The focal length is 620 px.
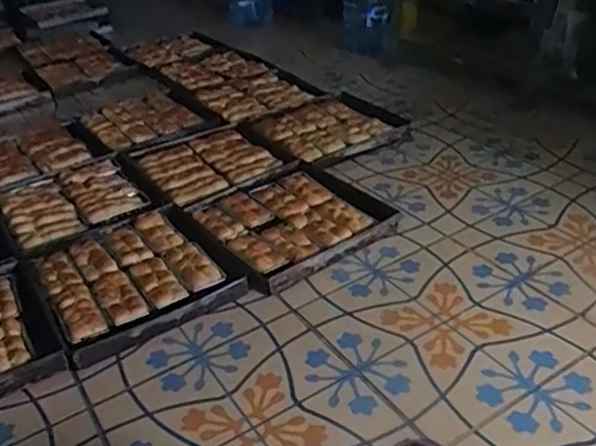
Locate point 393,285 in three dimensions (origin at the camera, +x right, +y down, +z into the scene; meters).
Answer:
(0.238, 0.154, 1.532)

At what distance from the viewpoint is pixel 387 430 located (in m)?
1.178

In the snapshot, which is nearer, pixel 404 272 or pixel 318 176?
pixel 404 272

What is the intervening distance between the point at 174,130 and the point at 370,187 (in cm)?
80.6

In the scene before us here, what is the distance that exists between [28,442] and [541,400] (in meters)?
1.014

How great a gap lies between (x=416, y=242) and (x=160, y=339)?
0.718 metres

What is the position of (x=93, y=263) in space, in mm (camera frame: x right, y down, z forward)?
(-525, 103, 1582)

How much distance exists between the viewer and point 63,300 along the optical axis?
148.1 centimetres

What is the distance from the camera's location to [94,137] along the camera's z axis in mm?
2241

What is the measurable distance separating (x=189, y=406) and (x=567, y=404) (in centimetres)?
74.5

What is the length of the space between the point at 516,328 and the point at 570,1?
4.576 feet

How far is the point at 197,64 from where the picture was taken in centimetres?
278.4

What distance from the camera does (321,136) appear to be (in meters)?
2.090

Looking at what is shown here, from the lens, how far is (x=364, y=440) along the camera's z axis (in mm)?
1171

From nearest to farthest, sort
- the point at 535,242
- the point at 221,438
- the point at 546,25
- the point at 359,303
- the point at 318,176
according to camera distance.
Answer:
the point at 221,438, the point at 359,303, the point at 535,242, the point at 318,176, the point at 546,25

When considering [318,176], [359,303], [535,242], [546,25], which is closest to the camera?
[359,303]

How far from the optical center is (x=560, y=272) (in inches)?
60.61

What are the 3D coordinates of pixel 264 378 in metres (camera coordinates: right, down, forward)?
(-0.071, 0.330, 1.307)

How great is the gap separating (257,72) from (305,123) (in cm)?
54.6

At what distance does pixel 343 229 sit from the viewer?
5.403 feet

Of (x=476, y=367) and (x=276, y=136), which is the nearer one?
(x=476, y=367)

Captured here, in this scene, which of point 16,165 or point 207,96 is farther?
point 207,96

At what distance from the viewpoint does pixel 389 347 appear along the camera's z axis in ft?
4.424
